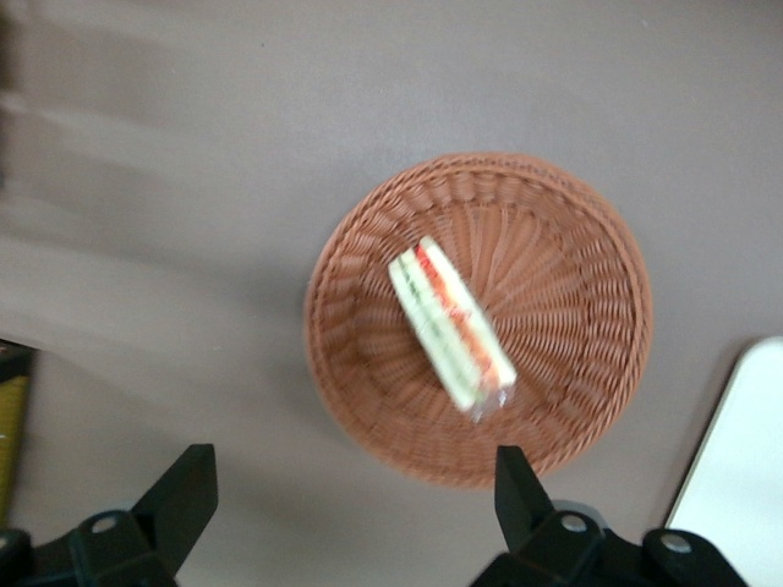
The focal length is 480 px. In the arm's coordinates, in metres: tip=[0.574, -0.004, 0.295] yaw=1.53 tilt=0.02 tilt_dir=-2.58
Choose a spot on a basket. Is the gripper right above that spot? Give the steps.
Basket: at (547, 257)
Spot straight below the gripper: (383, 311)
Error right in the image ≈ 0.149 m
Error up in the image ≈ 0.048 m
Image right, in the arm's axes = (cos(yaw), sin(yaw)) = (cos(1.53), sin(1.53)) = (0.041, 0.999)
Image up, in the arm's axes = (-sin(yaw), cos(yaw)) = (-0.999, 0.041)
Move = error right × image right + error up × image up = 0.149 × (0.041, 0.999) + 0.048 × (-0.999, 0.041) = (-0.042, 0.151) m
Goal = tip + move = (0.574, -0.004) + (-0.042, 0.151) = (0.532, 0.147) m
Distance to move = √((-0.042)² + 0.151²) = 0.157 m
Lined up (within 0.02 m)? 0.157 ≥ 0.02, so no
